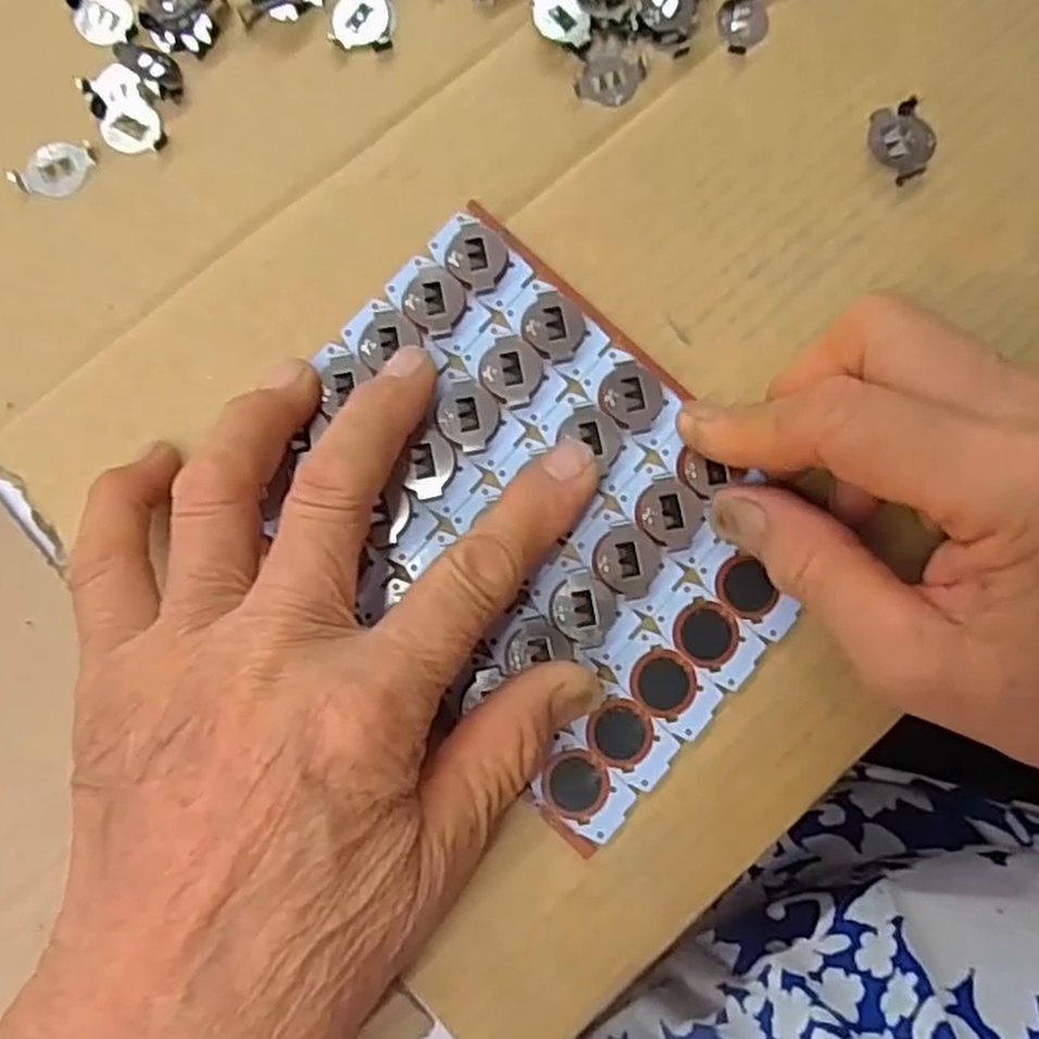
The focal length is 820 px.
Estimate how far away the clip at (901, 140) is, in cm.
24.7
